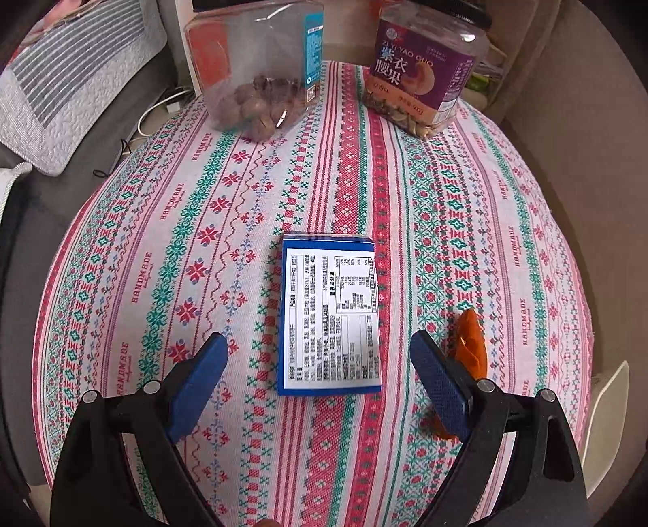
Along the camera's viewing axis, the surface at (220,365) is 105 millimeters out.
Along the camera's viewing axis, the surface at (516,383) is 140 millimeters out.
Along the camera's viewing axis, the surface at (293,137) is 214 millimeters out.
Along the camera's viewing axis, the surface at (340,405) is 136 millimeters out.
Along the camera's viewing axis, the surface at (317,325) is 136 millimeters out.
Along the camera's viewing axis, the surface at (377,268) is 172 millimeters out.
